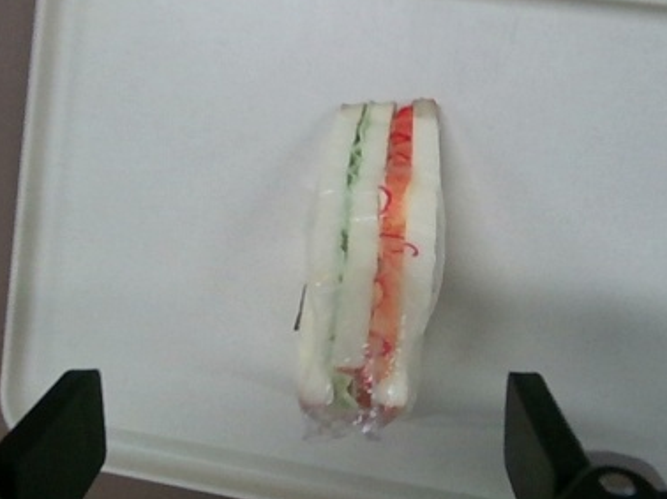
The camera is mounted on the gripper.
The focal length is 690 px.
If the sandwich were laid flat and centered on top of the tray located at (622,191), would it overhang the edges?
No.

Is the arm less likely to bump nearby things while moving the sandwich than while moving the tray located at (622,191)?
Yes.

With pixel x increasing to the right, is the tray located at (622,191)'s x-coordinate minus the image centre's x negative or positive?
Positive.

